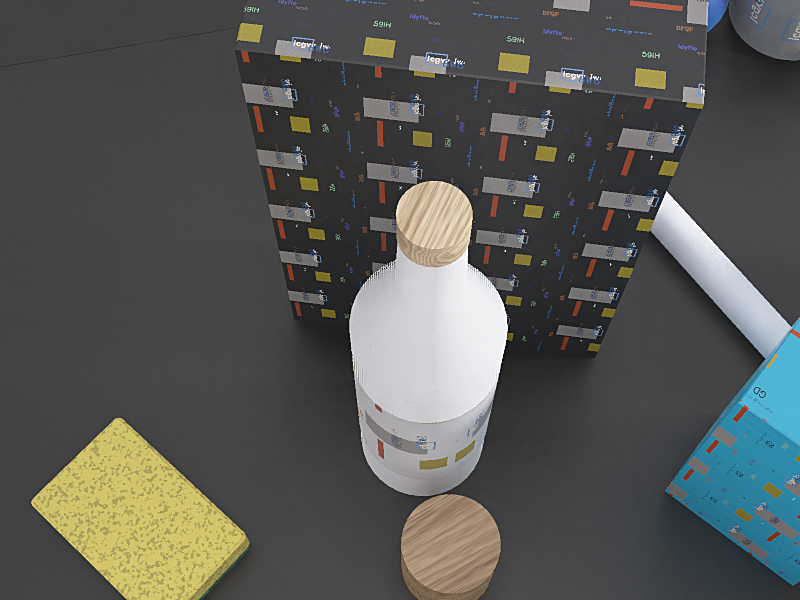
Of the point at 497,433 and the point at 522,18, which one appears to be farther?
the point at 497,433

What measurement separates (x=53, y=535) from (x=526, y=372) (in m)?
0.308

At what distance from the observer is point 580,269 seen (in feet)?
2.111

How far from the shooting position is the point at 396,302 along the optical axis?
0.522 meters

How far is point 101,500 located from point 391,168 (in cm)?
27.9

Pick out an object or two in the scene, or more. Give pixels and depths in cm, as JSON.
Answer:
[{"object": "box", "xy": [482, 120], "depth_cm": 52.0}, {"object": "cylinder", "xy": [449, 549], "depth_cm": 65.4}]

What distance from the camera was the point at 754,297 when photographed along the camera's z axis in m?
0.749

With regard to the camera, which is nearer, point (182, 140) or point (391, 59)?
point (391, 59)

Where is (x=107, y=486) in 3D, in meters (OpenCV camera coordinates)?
(-0.173, 0.110, 0.699)

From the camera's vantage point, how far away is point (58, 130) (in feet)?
2.717

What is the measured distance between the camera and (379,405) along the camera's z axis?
1.934 feet

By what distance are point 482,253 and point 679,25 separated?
0.184 metres

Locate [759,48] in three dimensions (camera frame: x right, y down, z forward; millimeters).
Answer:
(256, -179, 843)

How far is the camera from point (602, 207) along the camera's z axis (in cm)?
57.7

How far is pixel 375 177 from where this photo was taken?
0.581m

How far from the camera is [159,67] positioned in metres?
0.849

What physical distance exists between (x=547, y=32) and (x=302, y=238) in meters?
0.211
